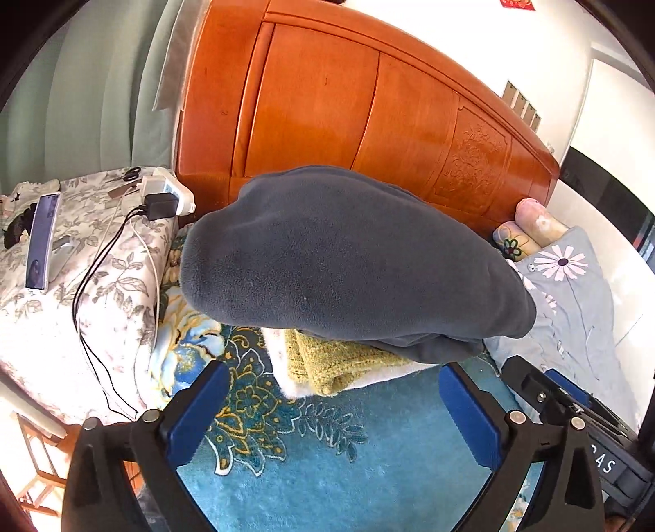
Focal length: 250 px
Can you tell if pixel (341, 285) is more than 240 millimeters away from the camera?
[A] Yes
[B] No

B

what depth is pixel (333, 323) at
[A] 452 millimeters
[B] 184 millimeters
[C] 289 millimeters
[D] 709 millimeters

B

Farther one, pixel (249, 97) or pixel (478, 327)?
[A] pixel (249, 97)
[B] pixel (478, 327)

A

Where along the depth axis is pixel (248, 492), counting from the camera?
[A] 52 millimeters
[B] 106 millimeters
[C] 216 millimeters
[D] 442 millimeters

C

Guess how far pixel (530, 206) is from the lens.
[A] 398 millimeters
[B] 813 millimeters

B

